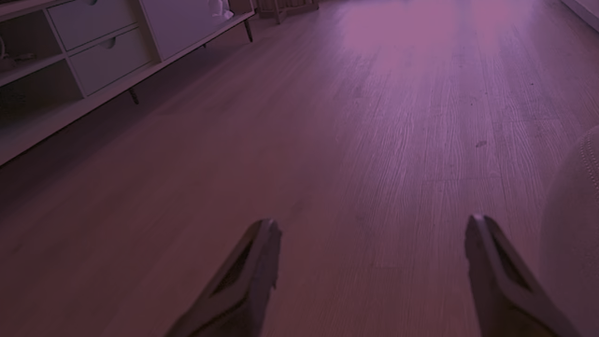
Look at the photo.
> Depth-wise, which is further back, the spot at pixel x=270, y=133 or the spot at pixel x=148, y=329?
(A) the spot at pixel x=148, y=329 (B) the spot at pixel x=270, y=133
(B) the spot at pixel x=270, y=133
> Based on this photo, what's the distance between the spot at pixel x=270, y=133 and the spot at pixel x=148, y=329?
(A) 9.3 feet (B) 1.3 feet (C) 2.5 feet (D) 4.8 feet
(C) 2.5 feet
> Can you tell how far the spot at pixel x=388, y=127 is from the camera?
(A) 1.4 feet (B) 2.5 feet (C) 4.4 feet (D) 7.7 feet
(C) 4.4 feet
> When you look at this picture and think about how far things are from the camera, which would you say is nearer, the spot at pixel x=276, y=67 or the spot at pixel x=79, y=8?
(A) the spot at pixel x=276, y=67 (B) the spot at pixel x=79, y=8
(B) the spot at pixel x=79, y=8
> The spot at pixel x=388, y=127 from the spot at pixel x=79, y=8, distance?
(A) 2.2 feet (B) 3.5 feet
(B) 3.5 feet
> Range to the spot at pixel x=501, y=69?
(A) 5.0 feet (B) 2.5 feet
(A) 5.0 feet
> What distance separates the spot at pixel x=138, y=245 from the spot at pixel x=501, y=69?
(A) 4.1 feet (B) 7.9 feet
(A) 4.1 feet
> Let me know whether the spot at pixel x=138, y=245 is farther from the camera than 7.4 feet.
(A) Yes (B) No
(B) No
